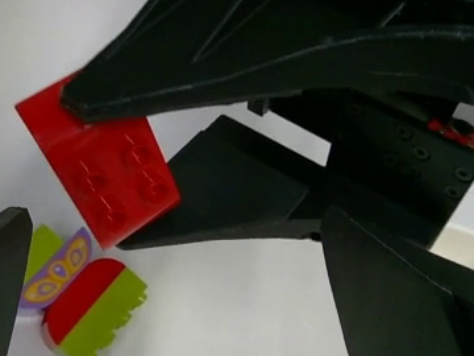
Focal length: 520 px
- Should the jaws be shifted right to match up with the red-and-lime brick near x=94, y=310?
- no
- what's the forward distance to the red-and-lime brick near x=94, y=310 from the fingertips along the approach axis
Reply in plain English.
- The axial distance from the jaws to the red-and-lime brick near x=94, y=310 is 0.051m.
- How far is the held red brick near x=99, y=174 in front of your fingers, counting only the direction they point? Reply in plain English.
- The forward distance from the fingertips along the gripper's pointing direction to the held red brick near x=99, y=174 is 0.013m.
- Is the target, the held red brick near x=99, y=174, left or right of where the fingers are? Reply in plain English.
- Relative to the end effector, the held red brick near x=99, y=174 falls on the left.
